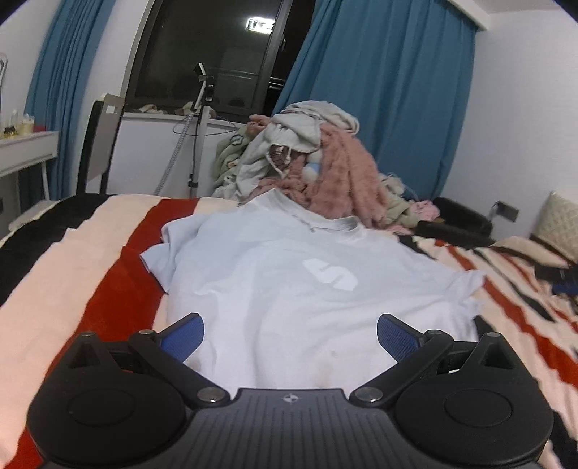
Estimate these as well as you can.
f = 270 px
Which one is farther, camera-wise: point x=419, y=125 or point x=399, y=292? Return JSON.
Answer:
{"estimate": "point x=419, y=125"}
So how far is point x=462, y=207 from point x=461, y=165? (in metres) Return JSON.
Answer:
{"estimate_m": 0.39}
Along the optical axis, what's the offset from point x=130, y=355 to point x=353, y=207? (in metres) Return JSON.
Answer:
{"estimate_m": 1.09}
is the camera less than 0.9 meters away from point x=447, y=122
Return JSON.
Answer:
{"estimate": false}
What's the depth of point x=461, y=165 in this frame? (in metres) Return JSON.
Answer:
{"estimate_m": 1.75}
So how far away from us is point x=462, y=207 in this picture? (in metres) Return JSON.
Answer:
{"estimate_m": 1.65}
